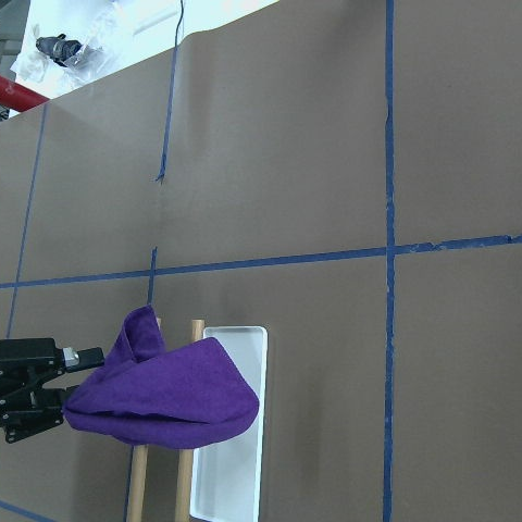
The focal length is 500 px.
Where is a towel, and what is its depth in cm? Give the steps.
Location: (184, 397)
Endpoints: (105, 363), (240, 432)
Size in pixels = √((240 − 105)² + (432 − 363)²) = 152 px
Actual size ≈ 16.9 cm
Depth = focal length × actual size / size in pixels = 500 × 16.9 / 152 = 55.6 cm
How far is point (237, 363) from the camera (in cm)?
66.8
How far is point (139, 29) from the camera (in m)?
1.131
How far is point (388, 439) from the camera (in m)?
0.538
